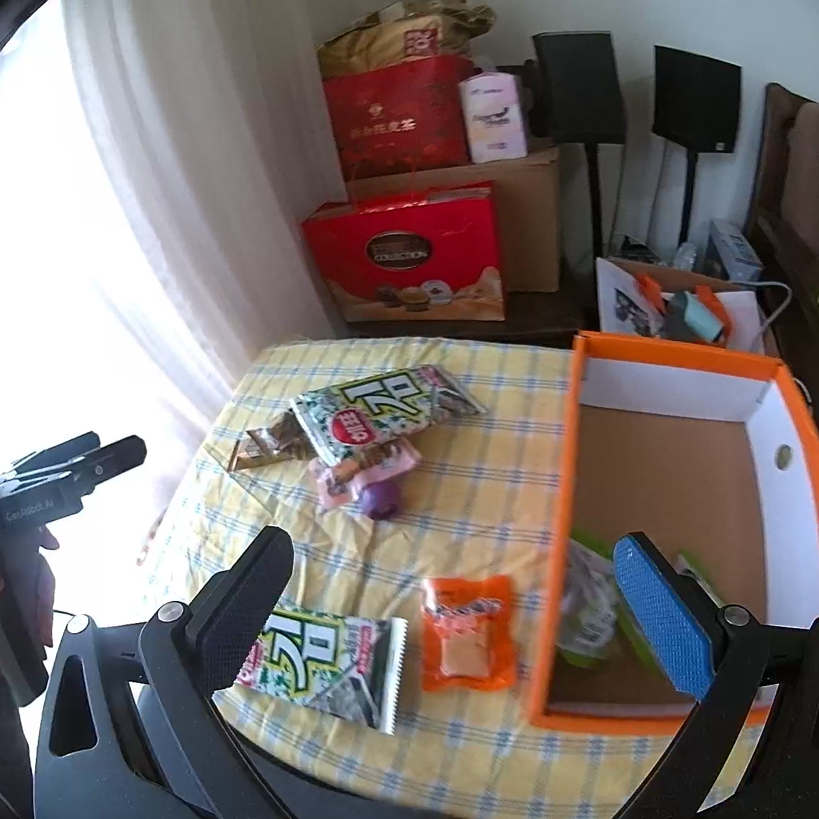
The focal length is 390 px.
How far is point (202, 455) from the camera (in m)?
0.363
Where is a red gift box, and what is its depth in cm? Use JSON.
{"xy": [399, 118], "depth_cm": 48.5}
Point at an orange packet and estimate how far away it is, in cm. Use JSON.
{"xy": [469, 649], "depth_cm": 20.6}
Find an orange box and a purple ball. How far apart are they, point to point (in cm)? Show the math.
Orange box: at (689, 445), depth ≈ 27.1 cm
Purple ball: at (381, 499), depth ≈ 26.6 cm
Gap across the image ≈ 24.3 cm
Depth gap = 27.1 − 26.6 = 0.5 cm
Total distance = √(gap across the image² + depth gap²) = √(24.3² + 0.5²) = 24.3 cm
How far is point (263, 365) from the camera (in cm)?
43.5
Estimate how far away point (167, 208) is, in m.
0.281
